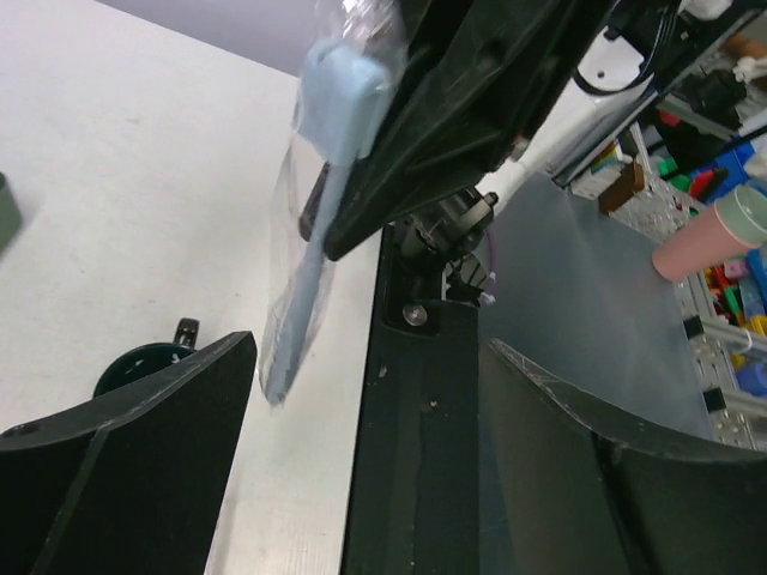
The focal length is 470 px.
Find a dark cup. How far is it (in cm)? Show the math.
Location: (150, 358)
Edges: (93, 392), (198, 329)
Span in the image = √((198 − 93)² + (392 − 329)²) = 122 px
Actual span ≈ 8.8 cm
Depth = focal length × actual span ÷ span in the image = 470 × 8.8 ÷ 122 = 33.9 cm
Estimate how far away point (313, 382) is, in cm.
47.5
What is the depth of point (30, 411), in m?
0.377
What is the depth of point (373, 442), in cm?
46.7
